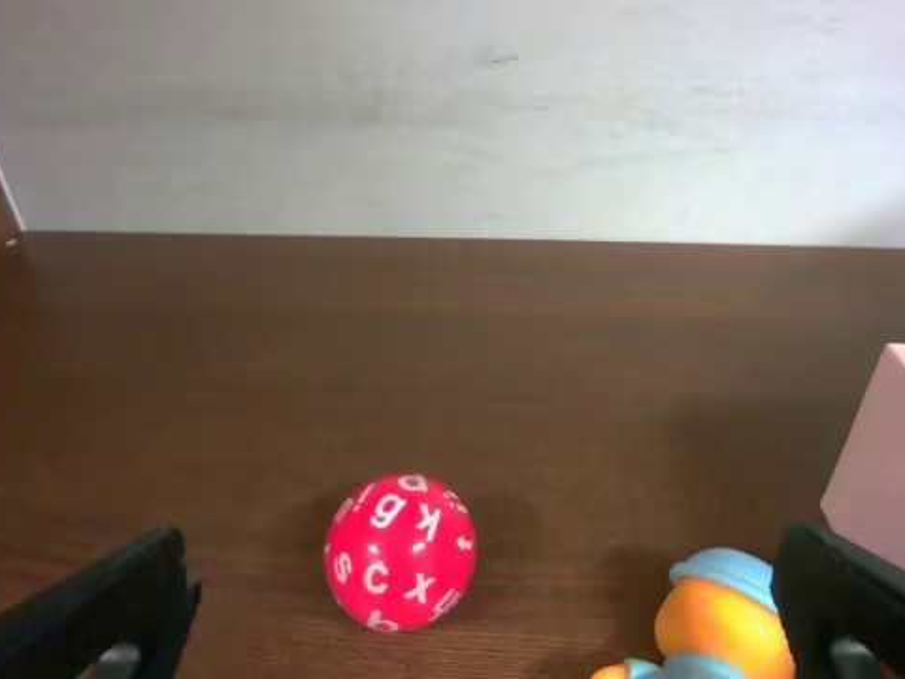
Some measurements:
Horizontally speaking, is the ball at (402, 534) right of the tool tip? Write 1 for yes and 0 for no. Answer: 0
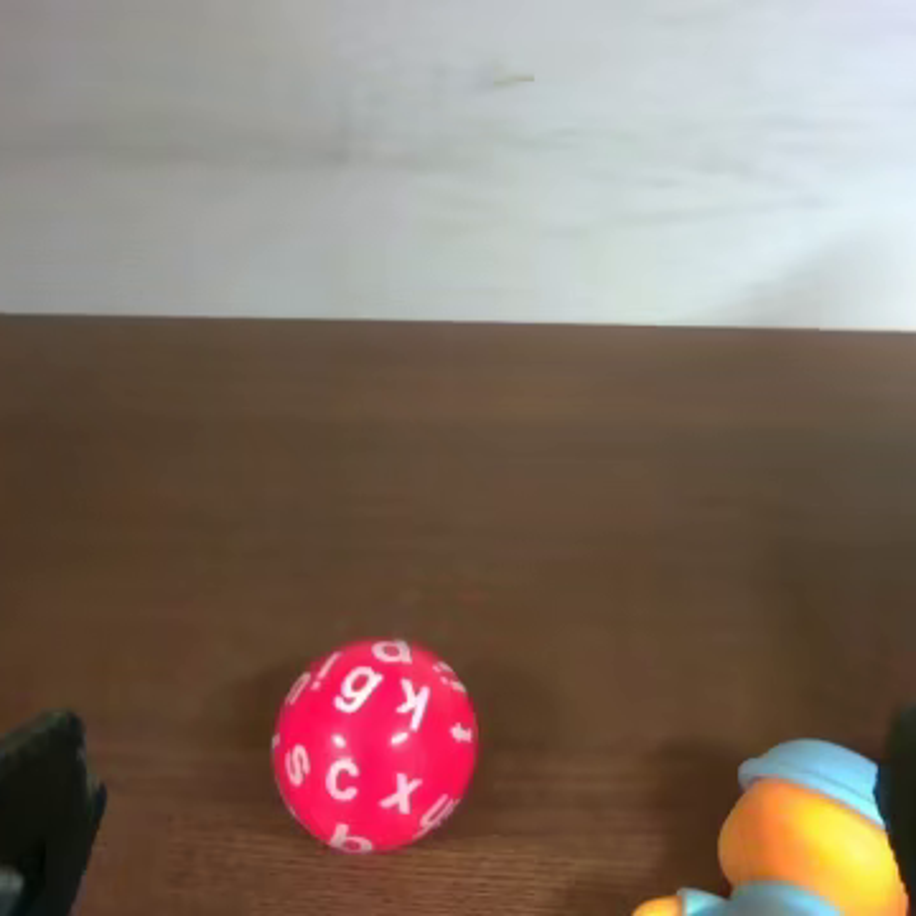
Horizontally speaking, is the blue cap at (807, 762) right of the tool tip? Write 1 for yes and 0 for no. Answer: 1
